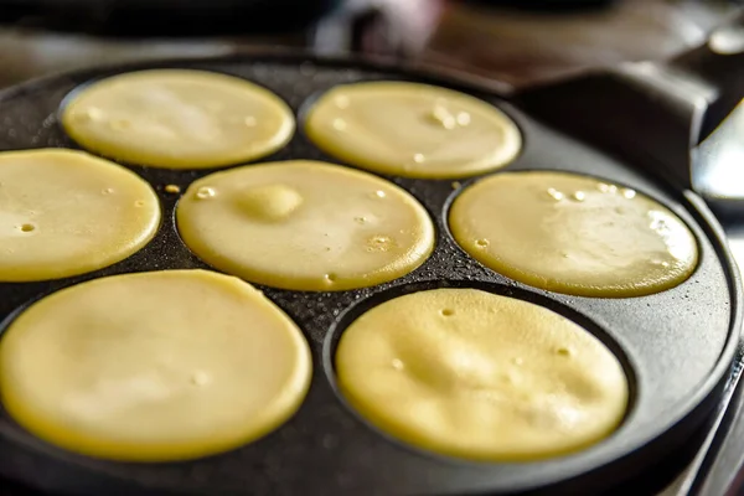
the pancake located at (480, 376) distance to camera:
32.7 cm
